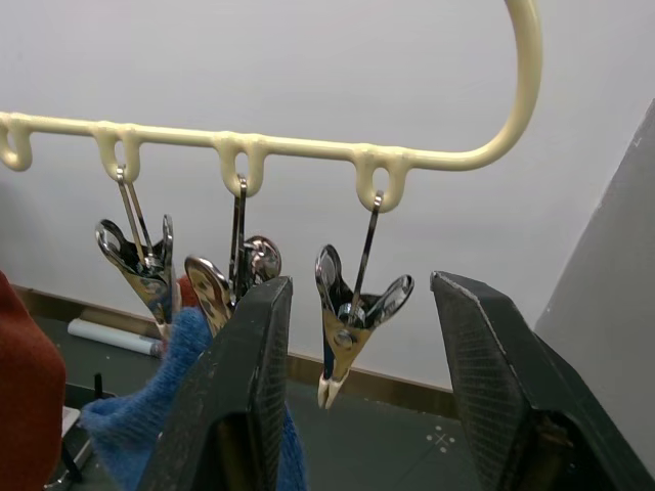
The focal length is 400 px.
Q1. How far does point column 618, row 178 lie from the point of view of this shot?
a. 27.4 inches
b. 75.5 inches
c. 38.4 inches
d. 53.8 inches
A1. a

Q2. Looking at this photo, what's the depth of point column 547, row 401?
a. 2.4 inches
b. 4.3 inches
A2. a

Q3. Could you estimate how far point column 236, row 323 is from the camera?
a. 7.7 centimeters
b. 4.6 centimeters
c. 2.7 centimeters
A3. a

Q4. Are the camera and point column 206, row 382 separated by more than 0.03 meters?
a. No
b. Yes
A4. b

